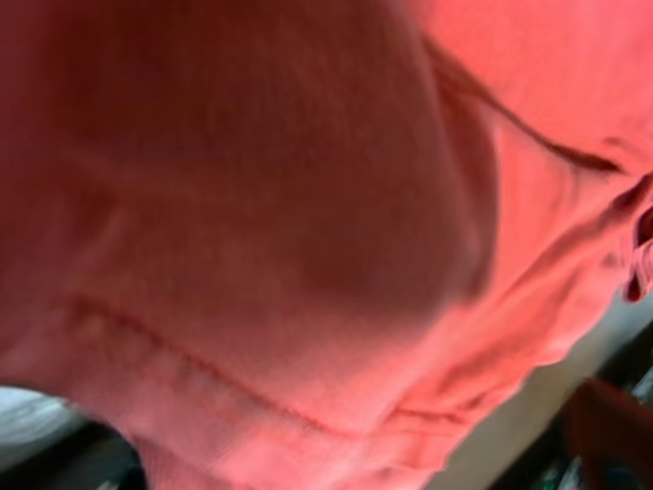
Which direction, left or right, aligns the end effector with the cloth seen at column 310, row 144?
Left.
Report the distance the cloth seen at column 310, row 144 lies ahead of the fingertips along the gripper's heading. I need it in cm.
Approximately 0.7 centimetres.
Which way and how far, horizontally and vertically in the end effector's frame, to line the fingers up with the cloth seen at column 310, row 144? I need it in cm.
1.0 centimetres to the left, 5.4 centimetres up.
